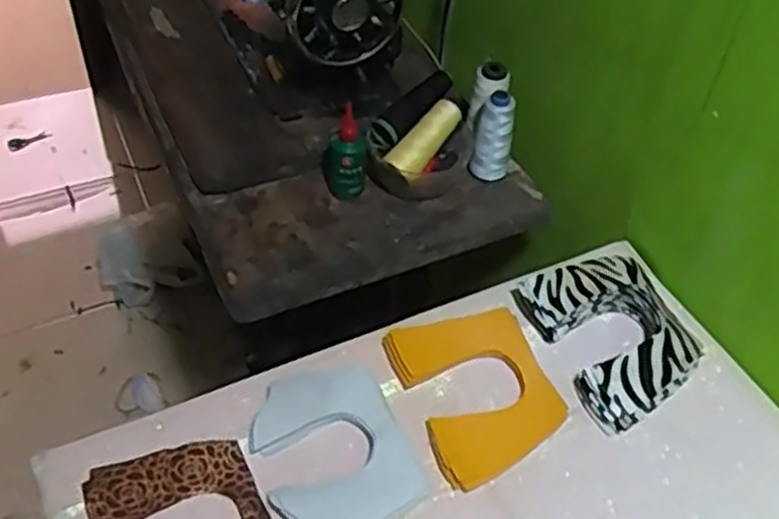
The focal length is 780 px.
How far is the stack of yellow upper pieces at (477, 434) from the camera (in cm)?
70.3
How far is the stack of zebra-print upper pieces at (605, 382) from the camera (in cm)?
74.6
